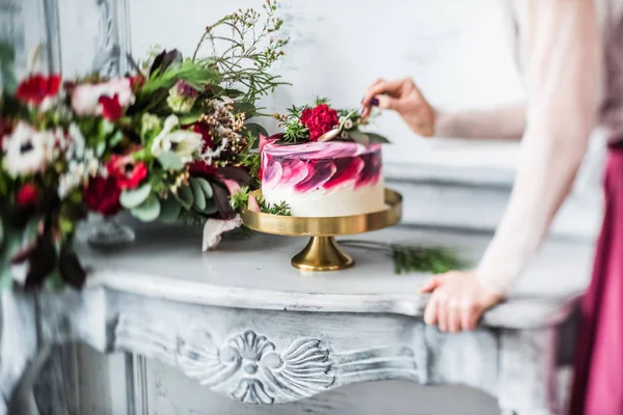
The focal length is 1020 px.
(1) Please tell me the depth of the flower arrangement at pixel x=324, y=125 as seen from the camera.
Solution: 1.50 m
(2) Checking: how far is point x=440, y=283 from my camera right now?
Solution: 1.40 m
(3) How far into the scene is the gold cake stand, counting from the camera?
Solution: 1.46 m
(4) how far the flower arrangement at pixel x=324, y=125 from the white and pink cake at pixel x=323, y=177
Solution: 0.09 m
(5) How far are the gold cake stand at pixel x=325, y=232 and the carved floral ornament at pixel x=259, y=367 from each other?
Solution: 0.22 m
